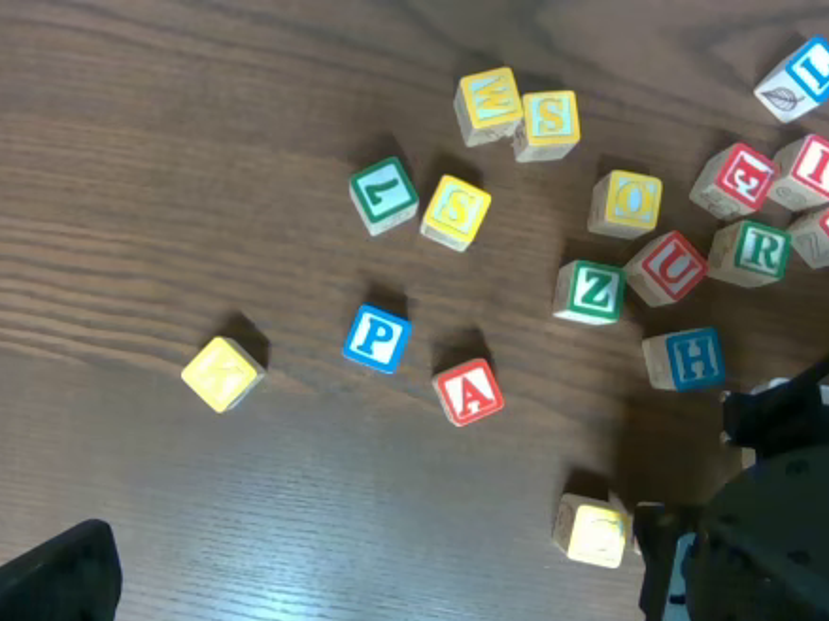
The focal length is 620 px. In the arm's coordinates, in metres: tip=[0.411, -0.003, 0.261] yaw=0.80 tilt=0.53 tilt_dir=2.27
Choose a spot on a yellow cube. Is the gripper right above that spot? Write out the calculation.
Yellow cube: at (454, 218)
Spot straight below the gripper: (368, 431)
Offset right in the picture ≈ 0.046 m
Offset up in the picture ≈ 0.119 m
Picture right, in the arm's axes = (cos(yaw), sin(yaw)) = (cos(0.80), sin(0.80)) = (0.697, 0.717)
Picture up, in the arm's axes = (-sin(yaw), cos(yaw)) = (-0.717, 0.697)
Move = offset right * picture right + offset up * picture up = 0.046 * (0.697, 0.717) + 0.119 * (-0.717, 0.697) = (-0.053, 0.116) m
New position = tip + move = (0.411, -0.003) + (-0.053, 0.116) = (0.358, 0.113) m
Distance to move = sqrt((-0.053)^2 + 0.116^2) = 0.128 m
Lined up (within 0.02 m)? 0.128 >= 0.02, so no
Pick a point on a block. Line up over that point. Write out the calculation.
Block: at (223, 374)
Spot straight below the gripper: (368, 431)
Offset right in the picture ≈ -0.078 m
Offset up in the picture ≈ 0.032 m
Picture right, in the arm's axes = (cos(yaw), sin(yaw)) = (cos(0.80), sin(0.80)) = (0.697, 0.717)
Picture up, in the arm's axes = (-sin(yaw), cos(yaw)) = (-0.717, 0.697)
Move = offset right * picture right + offset up * picture up = -0.078 * (0.697, 0.717) + 0.032 * (-0.717, 0.697) = (-0.077, -0.034) m
New position = tip + move = (0.411, -0.003) + (-0.077, -0.034) = (0.334, -0.037) m
Distance to move = sqrt((-0.077)^2 + (-0.034)^2) = 0.084 m
Already lined up (within 0.02 m)? 0.084 >= 0.02, so no
